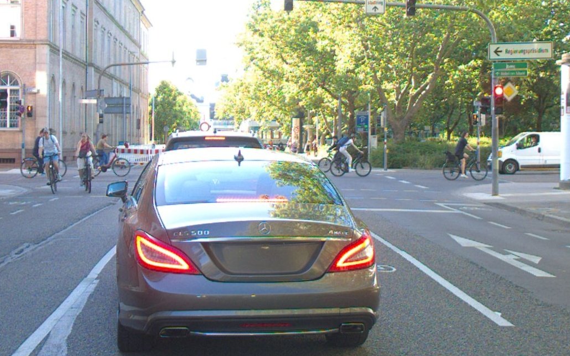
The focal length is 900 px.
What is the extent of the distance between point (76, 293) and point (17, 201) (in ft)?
46.9

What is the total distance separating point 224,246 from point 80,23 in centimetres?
4974

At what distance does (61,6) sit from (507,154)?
22652 mm

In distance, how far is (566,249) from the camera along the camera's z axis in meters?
13.6

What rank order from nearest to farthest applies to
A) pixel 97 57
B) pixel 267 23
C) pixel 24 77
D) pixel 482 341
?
pixel 482 341 < pixel 24 77 < pixel 97 57 < pixel 267 23

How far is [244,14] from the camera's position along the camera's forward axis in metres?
70.6

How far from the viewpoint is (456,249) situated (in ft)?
43.3

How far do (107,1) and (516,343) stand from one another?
59249mm

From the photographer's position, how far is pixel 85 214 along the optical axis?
740 inches

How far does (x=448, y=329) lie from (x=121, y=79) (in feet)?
218

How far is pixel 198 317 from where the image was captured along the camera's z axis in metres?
5.58

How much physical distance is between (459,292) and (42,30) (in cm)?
3748

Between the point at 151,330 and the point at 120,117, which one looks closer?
the point at 151,330

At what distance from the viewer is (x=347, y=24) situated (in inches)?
1865

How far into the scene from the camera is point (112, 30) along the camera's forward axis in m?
65.6

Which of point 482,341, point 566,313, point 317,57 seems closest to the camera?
point 482,341

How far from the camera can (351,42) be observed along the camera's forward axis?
5398 centimetres

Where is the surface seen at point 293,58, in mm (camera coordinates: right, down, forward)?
(586, -8686, 68012)

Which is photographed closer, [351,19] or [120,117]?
[351,19]

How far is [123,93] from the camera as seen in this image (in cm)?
7263

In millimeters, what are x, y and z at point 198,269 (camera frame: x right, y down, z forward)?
(-551, 554, 5683)

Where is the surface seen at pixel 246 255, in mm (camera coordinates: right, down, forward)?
(-247, 467, 5703)

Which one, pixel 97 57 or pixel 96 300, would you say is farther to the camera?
pixel 97 57
